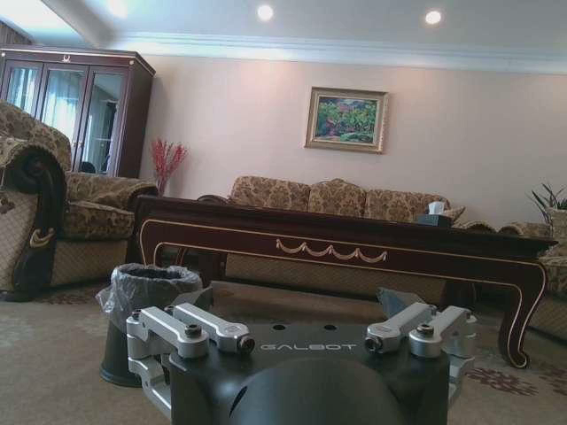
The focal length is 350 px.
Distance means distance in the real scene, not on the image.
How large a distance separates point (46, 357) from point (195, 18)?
354.2cm

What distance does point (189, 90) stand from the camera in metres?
3.82

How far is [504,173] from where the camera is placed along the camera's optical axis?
131.80 inches

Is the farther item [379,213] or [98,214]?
[379,213]

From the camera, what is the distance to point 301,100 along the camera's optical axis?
365.6 centimetres

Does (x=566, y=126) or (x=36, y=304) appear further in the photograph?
(x=566, y=126)

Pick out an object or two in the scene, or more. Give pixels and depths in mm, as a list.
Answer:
- bin [120, 304]: 838 mm

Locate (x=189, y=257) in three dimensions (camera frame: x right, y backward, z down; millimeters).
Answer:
(-739, -2858, 350)

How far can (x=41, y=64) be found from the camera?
357.9 cm

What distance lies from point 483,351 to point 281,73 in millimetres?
3181

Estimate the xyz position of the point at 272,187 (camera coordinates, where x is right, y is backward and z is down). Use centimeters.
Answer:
(-6.3, -332.5, -26.3)

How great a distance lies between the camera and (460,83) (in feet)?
11.39

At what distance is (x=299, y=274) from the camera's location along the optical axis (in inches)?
101.86

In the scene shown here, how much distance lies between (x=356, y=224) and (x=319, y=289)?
1300 millimetres

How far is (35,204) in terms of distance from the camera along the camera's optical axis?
1.46m

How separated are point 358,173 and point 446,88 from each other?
1235mm

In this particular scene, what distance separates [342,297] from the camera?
2541 millimetres
